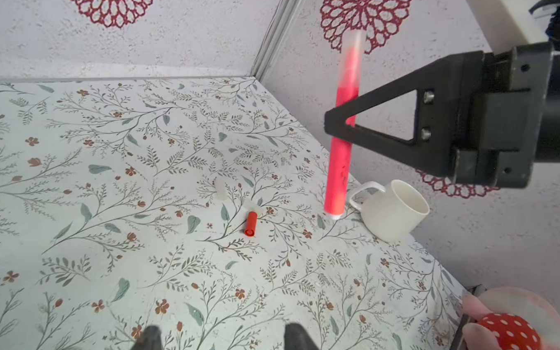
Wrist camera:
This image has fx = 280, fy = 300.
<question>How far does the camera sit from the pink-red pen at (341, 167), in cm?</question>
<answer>Relative to the camera, the pink-red pen at (341, 167) sits at a depth of 23.4 cm.</answer>
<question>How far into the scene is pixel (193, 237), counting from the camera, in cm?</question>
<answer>In this image, the depth of pixel (193, 237) is roughly 38.2 cm.</answer>
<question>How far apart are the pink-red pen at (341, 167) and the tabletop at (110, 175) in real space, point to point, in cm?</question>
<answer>A straight line from the pink-red pen at (341, 167) to the tabletop at (110, 175) would be 33.1 cm long.</answer>
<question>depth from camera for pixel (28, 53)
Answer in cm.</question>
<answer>The range from the camera to pixel (28, 53) is 41.9 cm.</answer>
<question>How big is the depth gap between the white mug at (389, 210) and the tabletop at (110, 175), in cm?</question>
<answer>The difference in camera distance, the white mug at (389, 210) minus the tabletop at (110, 175), is 19.5 cm.</answer>
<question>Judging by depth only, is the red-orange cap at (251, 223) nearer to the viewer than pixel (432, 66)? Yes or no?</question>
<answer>No.</answer>
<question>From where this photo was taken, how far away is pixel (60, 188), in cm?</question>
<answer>Pixel (60, 188) lies at roughly 32.3 cm from the camera.</answer>
